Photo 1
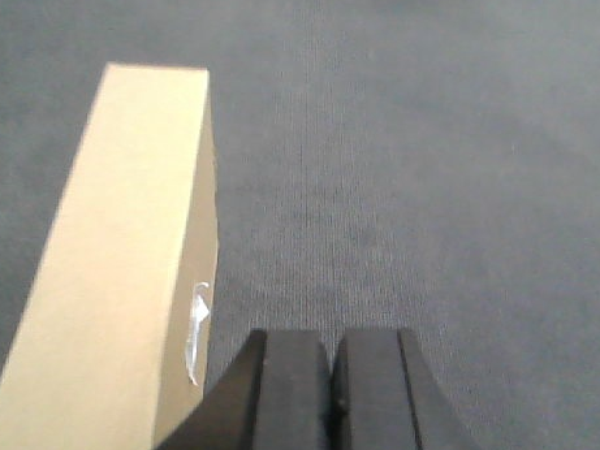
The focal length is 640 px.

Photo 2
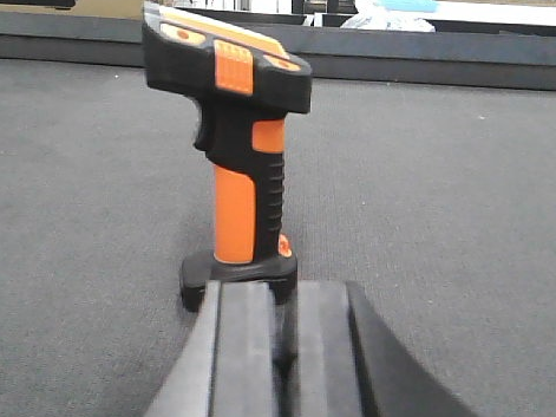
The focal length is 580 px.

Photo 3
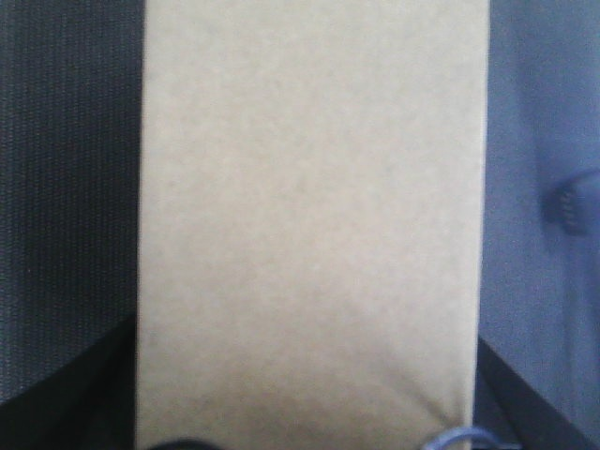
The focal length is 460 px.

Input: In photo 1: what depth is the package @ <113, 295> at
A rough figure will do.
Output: about 20cm
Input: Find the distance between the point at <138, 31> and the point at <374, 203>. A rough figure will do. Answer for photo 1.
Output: about 29cm
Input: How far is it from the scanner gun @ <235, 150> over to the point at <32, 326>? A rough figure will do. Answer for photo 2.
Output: about 17cm
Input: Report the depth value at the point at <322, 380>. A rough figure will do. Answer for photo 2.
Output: about 9cm
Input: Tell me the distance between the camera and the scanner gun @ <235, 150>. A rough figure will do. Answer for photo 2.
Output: about 34cm
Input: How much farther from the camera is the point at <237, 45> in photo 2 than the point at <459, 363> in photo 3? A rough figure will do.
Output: 24cm
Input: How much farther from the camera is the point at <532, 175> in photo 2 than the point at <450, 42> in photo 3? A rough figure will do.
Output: 54cm
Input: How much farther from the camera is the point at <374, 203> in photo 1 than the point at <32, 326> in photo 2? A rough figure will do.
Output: 16cm
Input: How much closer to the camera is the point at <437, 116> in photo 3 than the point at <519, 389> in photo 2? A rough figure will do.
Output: 25cm
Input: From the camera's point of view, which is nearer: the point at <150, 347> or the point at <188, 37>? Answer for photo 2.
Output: the point at <188, 37>
